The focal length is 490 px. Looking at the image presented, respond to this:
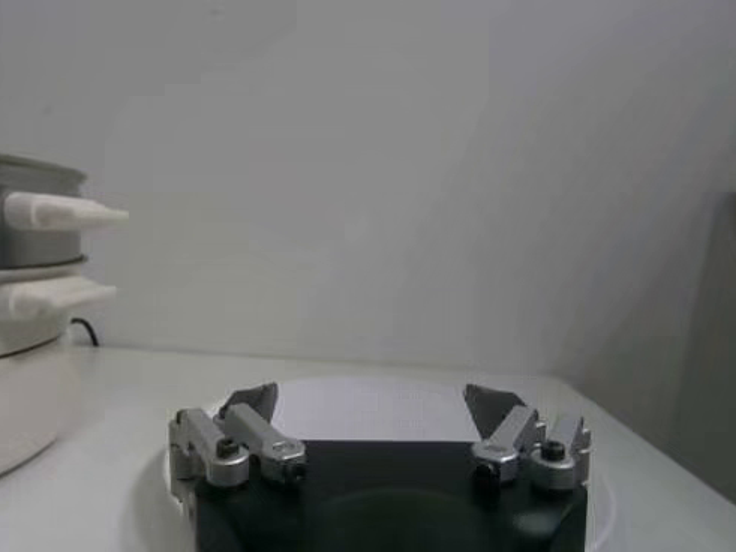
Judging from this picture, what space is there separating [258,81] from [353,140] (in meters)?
0.147

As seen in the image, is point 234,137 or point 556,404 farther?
point 234,137

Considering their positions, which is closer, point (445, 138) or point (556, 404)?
point (556, 404)

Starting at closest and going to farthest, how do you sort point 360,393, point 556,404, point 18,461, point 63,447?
point 18,461 → point 63,447 → point 360,393 → point 556,404

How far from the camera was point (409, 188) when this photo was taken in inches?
26.37

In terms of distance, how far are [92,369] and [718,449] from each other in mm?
873

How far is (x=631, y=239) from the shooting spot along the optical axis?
2.253ft

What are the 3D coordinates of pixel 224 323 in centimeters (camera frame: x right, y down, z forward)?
(-20.4, 6.7, 68.6)

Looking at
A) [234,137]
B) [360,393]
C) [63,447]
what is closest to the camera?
[63,447]

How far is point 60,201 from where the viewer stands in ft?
1.055

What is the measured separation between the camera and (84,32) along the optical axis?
2.080 ft

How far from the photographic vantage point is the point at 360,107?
0.655 metres

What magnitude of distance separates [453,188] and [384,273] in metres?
0.149

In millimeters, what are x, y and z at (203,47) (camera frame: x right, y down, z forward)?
(-219, -302, 640)

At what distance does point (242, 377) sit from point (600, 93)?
1.952 ft

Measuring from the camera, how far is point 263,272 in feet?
2.226

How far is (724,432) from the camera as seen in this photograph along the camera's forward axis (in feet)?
2.380

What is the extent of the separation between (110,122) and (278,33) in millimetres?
256

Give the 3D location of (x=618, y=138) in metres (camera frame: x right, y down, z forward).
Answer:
(0.336, -0.184, 0.670)

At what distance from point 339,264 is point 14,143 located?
475 millimetres

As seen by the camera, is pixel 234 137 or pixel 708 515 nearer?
pixel 708 515

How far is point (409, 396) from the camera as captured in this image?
52.2cm

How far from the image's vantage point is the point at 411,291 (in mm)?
687
